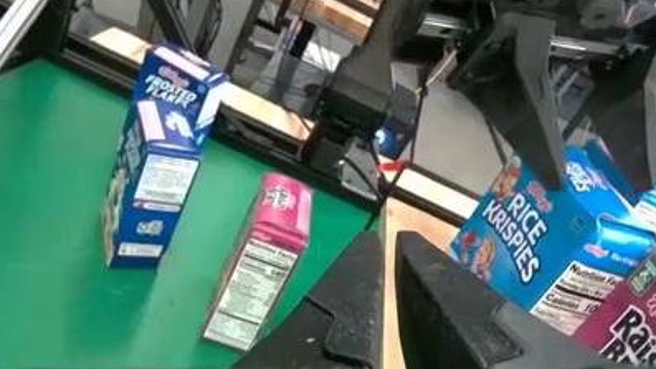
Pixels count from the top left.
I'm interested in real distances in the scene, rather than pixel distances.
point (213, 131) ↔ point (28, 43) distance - 9 inches.
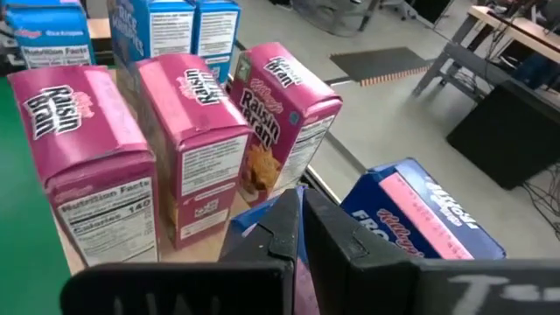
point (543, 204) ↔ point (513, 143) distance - 22 inches.
